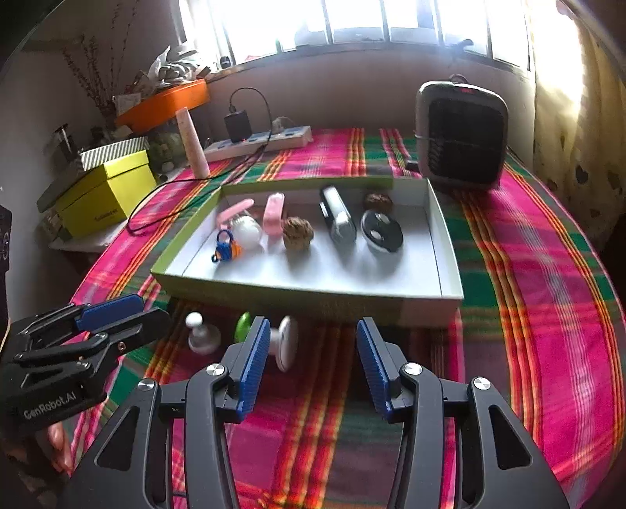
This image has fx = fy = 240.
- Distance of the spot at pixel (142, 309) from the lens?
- 5.9 inches
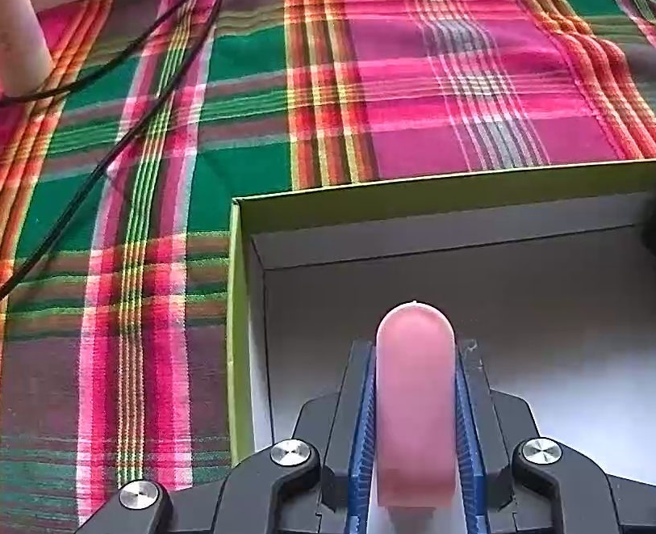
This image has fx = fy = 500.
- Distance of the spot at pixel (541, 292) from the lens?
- 5.6 inches
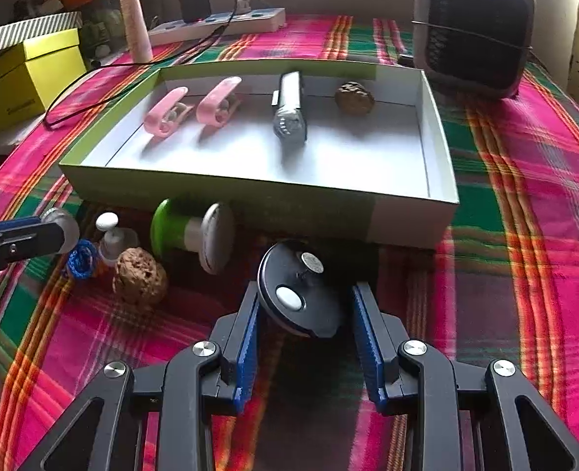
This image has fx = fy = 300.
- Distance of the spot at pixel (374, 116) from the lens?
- 8.4 inches
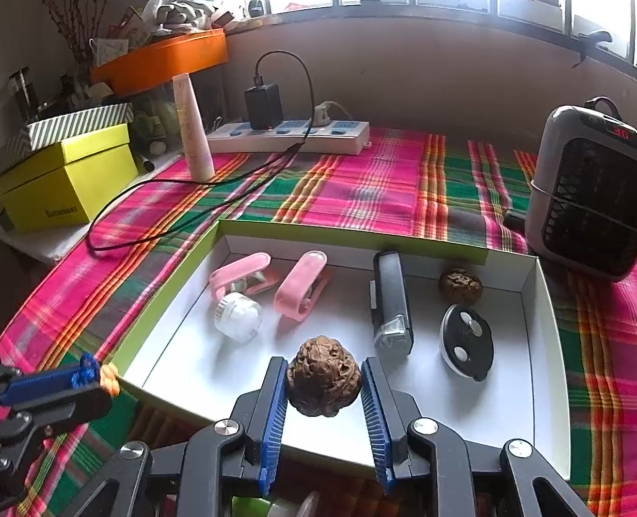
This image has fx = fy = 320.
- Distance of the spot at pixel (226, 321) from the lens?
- 7.2 inches
